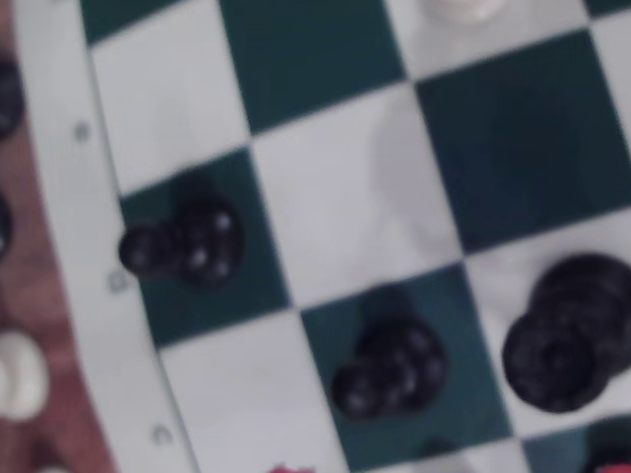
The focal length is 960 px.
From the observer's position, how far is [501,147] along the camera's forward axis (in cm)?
18.1

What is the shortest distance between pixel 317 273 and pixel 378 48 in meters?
0.05

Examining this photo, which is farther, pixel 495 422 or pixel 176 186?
pixel 176 186

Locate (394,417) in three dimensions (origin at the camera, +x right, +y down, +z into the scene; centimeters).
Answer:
(1.6, 3.7, 19.1)

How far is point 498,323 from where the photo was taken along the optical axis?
18.2 cm

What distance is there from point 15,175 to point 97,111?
0.03 meters

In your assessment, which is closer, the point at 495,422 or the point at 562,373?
the point at 562,373

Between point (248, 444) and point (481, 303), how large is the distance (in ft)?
0.20

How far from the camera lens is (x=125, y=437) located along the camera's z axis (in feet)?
0.71

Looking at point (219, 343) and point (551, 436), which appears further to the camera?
point (219, 343)

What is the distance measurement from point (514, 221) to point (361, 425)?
53 millimetres

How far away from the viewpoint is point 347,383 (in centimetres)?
16.3

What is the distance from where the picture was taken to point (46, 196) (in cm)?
22.3

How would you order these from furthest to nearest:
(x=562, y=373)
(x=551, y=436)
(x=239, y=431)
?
(x=239, y=431)
(x=551, y=436)
(x=562, y=373)

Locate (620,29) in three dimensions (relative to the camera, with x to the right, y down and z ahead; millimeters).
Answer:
(57, -41, 171)

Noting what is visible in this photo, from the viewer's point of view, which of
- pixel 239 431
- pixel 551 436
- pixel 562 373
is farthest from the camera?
pixel 239 431

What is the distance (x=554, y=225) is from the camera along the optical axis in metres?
0.18

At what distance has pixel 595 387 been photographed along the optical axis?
0.13m

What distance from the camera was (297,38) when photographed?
0.20 m

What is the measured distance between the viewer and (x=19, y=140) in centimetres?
22.7

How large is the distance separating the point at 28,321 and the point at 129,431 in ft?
0.13

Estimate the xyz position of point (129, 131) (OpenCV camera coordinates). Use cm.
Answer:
(-4.4, -2.5, 21.3)

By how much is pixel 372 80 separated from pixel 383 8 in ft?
0.05
